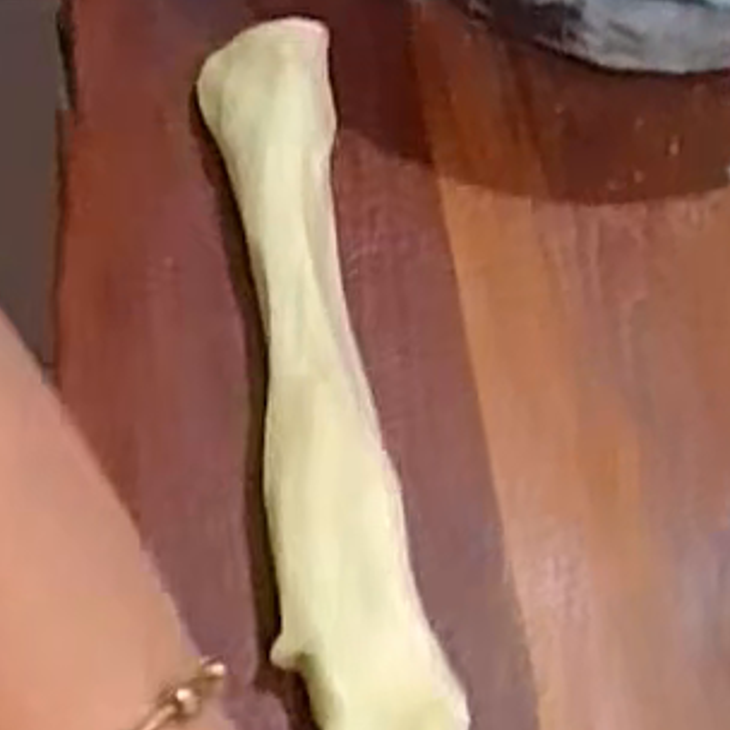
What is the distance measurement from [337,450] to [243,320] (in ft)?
0.24

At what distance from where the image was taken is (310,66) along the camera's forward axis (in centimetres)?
47.6

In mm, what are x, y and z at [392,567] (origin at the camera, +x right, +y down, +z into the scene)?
(7, 51, 397)

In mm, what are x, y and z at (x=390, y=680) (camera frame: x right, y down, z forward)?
(7, 76, 387)

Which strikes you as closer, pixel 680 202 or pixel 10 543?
pixel 10 543

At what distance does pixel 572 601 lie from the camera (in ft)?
1.42

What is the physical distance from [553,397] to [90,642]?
0.20 m

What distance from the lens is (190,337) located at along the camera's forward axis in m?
0.48

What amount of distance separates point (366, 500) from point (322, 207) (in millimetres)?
103

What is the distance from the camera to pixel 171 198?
0.51m

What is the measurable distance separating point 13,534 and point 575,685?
0.593 feet

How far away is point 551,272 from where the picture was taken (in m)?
0.49

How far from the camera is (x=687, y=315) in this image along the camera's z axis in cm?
48.7

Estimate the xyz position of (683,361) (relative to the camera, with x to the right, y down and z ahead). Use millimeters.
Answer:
(99, -1, 478)

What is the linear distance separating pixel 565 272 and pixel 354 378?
0.306 feet

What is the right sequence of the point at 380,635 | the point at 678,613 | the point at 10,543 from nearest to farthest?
1. the point at 10,543
2. the point at 380,635
3. the point at 678,613

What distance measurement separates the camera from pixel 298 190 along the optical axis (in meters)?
0.47

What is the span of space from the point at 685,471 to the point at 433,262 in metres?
0.10

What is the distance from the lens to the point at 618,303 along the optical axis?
1.597 ft

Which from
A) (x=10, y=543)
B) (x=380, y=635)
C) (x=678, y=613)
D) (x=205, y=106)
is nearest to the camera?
(x=10, y=543)

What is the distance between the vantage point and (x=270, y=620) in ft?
1.34

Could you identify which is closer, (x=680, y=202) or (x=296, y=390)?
(x=296, y=390)

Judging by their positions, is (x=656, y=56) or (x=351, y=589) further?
(x=656, y=56)
